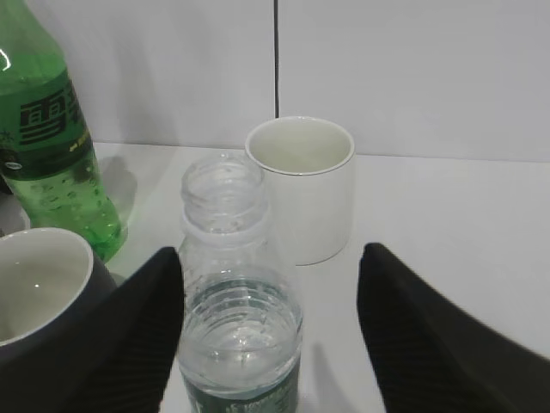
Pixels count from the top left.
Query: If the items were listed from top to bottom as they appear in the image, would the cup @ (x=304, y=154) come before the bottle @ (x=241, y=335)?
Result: Yes
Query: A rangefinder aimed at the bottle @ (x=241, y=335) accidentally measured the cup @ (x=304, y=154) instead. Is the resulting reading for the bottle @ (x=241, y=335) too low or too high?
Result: Too high
